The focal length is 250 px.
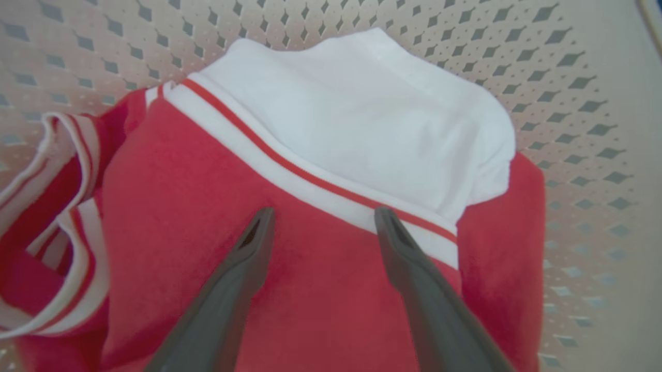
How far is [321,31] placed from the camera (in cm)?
14.4

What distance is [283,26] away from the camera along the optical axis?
0.135 metres
